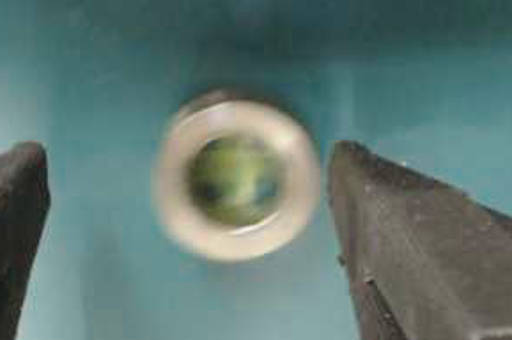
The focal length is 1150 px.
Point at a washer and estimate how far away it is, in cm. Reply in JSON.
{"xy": [238, 176], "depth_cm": 18.0}
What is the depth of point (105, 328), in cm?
18.9
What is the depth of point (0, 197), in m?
0.129
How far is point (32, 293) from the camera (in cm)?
18.7
